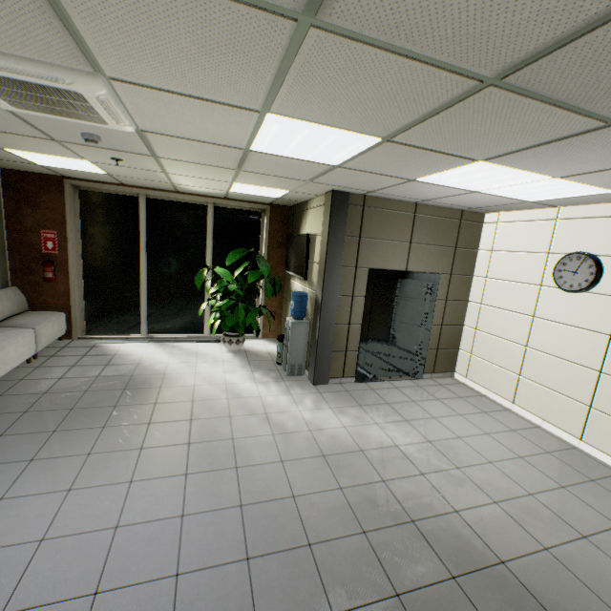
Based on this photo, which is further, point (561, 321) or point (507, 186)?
point (561, 321)

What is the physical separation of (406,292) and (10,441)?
5.91m

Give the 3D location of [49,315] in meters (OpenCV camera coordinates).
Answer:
(-4.99, 0.19, 5.94)

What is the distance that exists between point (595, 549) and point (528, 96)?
3695 mm

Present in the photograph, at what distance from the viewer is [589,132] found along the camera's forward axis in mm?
2031

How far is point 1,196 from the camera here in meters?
5.65

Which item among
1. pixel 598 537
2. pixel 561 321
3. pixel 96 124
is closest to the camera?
pixel 96 124

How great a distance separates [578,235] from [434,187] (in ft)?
7.35

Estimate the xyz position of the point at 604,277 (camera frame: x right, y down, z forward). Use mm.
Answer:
(3926, -369, 4008)

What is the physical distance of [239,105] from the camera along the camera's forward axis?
6.91ft

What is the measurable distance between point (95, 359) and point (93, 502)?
3617 millimetres

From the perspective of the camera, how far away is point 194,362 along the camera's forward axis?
5.91 meters

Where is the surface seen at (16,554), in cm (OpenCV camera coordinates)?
(-210, 181, 223)

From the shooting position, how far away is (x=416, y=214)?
17.5 feet

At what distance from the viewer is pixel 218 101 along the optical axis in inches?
83.0

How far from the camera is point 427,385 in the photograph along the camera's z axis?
584 cm

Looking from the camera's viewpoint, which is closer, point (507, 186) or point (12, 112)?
point (12, 112)

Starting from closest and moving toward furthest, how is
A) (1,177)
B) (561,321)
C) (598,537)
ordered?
(598,537), (561,321), (1,177)

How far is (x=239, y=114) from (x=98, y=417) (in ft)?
12.9

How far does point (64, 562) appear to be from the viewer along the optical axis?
7.21ft

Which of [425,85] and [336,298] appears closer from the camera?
[425,85]

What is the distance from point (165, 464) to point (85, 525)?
2.66ft

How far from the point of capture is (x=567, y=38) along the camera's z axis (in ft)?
4.08
